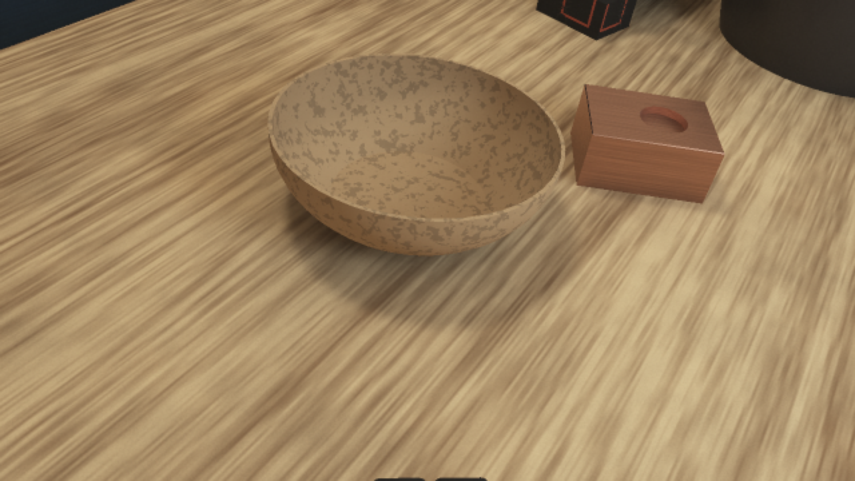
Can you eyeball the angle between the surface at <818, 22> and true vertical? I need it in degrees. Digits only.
6
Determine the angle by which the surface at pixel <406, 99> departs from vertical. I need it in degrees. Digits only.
34
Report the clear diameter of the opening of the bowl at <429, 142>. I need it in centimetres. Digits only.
14
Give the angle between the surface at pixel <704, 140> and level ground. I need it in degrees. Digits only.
0
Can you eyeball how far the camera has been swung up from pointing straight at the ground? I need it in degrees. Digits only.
49
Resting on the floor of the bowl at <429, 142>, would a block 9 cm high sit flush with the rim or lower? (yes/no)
No.
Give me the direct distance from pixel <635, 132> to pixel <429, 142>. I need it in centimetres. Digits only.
11
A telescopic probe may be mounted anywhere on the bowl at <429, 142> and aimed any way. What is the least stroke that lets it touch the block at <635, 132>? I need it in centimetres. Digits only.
3
